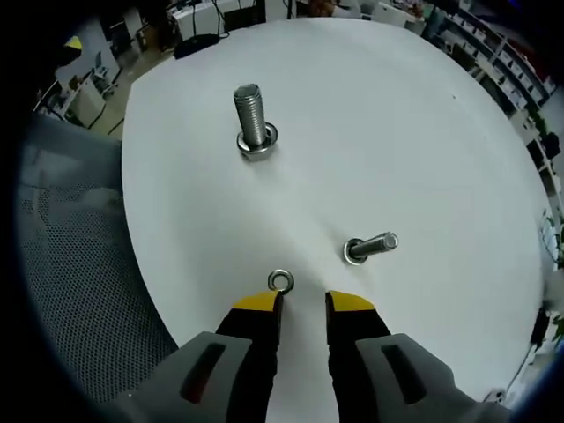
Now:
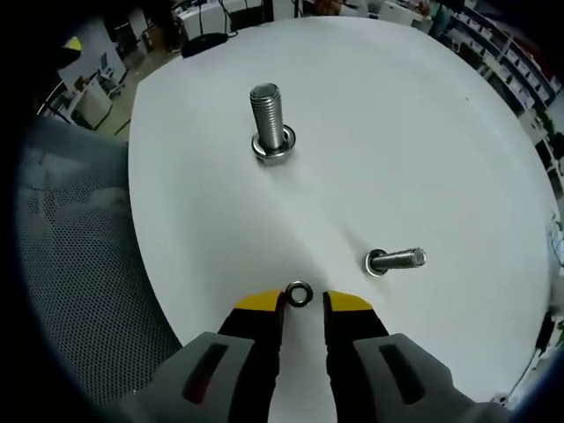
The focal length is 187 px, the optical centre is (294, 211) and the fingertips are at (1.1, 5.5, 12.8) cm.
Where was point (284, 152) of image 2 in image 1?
[267, 148]
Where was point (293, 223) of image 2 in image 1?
[275, 216]
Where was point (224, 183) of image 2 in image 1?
[211, 179]
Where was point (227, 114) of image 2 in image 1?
[215, 113]
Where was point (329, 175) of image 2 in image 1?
[310, 170]
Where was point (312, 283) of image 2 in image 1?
[295, 273]
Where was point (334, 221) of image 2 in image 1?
[315, 214]
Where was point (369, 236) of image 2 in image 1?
[350, 229]
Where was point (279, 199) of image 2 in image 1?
[263, 194]
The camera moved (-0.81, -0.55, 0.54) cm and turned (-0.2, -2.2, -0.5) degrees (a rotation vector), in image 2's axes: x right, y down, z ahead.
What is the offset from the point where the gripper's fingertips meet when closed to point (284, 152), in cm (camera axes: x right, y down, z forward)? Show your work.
Match in image 1: (267, 148)
Lens distortion: small
Without the rotation = (267, 148) rotated by (0.2, 2.2, 0.5) degrees = (275, 147)
Disparity in x = 275 − 284 = -9 px, too small to triangulate
Depth by eye ≈ 14.2 cm
Right of the camera = (x − centre x) × depth / focal length = (284 − 294) × 14.2 / 187 = -0.8 cm
Down from the camera = (y − centre y) × depth / focal length = (152 − 211) × 14.2 / 187 = -4.5 cm
From the fingertips = (right, down, depth) − fingertips = (-0.8, -4.5, 14.2) − (1.1, 5.5, 12.8) = (-1.9, -10.0, 1.4) cm
Would closing now pinch that exact spot? no
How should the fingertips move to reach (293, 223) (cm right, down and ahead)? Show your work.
Match in image 1: (275, 216)
Lens distortion: small
Without the rotation = (275, 216) rotated by (0.2, 2.2, 0.5) degrees = (282, 215)
Disparity in x = 282 − 293 = -11 px
Pixels from centre = 282 − 294 = -12 px
Depth = (focal length × move right − pixels from centre × move ahead) / disparity = (187 × (-0.81) − (-12) × 0.54) / (-11) = (-151.47 − (-6.48)) / (-11) = -144.99 / (-11) = 13.2 cm
Right of the camera = (x − centre x) × depth / focal length = (293 − 294) × 13.2 / 187 = -0.1 cm
Down from the camera = (y − centre y) × depth / focal length = (223 − 211) × 13.2 / 187 = 0.8 cm
From the fingertips = (right, down, depth) − fingertips = (-0.1, 0.8, 13.2) − (1.1, 5.5, 12.8) = (-1.2, -4.7, 0.4) cm
Would closing now pinch that exact spot? no
